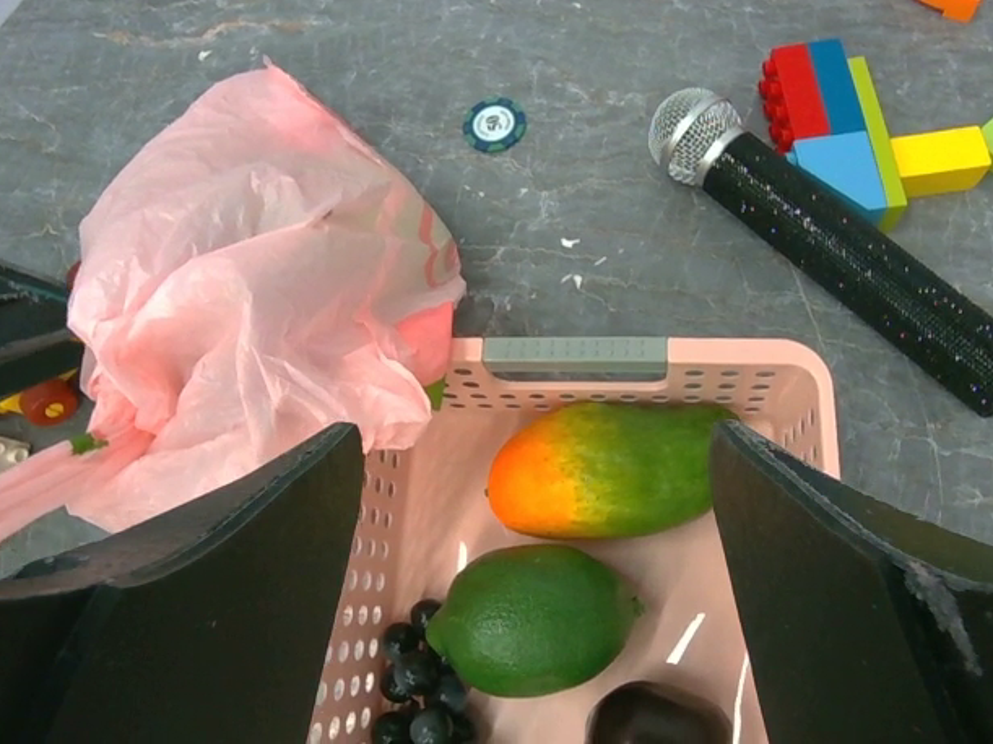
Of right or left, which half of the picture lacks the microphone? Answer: left
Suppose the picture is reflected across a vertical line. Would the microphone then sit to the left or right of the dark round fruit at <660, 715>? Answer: left
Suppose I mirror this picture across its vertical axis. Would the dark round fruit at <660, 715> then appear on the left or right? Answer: left
